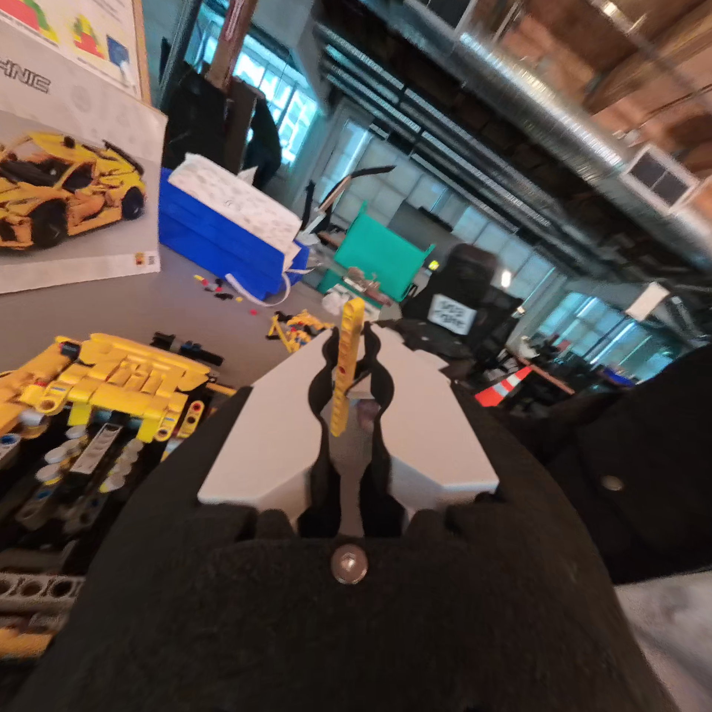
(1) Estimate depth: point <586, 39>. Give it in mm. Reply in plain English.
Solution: Point <586, 39> sits 2848 millimetres from the camera.
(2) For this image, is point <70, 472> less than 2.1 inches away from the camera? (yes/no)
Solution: No.
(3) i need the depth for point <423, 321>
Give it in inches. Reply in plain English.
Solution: The distance from the camera to point <423, 321> is 12.1 inches.
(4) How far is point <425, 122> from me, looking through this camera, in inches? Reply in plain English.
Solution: Seen from the camera, point <425, 122> lies at a depth of 187.6 inches.
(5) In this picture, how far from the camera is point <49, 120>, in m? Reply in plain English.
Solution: Point <49, 120> lies at roughly 0.246 metres from the camera.
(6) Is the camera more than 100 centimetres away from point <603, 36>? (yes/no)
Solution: Yes.
